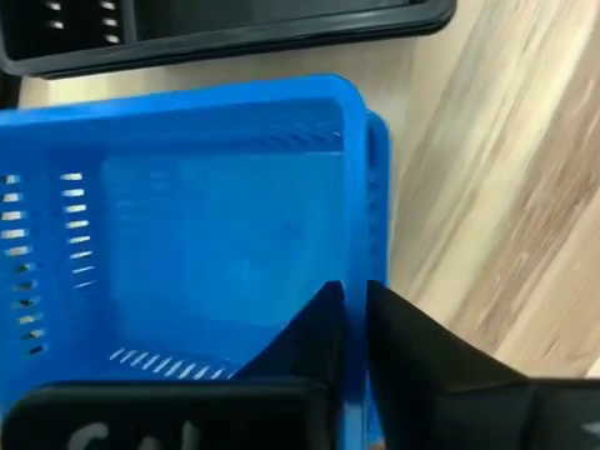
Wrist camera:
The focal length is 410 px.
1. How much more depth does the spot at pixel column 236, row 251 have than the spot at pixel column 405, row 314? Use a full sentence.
The distance from the camera to the spot at pixel column 236, row 251 minus the distance to the spot at pixel column 405, row 314 comes out to 100mm.
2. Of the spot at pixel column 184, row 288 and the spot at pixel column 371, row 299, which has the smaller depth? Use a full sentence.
Of the two, the spot at pixel column 184, row 288 and the spot at pixel column 371, row 299, the one nearest the camera is the spot at pixel column 371, row 299.
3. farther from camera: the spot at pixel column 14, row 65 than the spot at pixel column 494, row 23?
No.
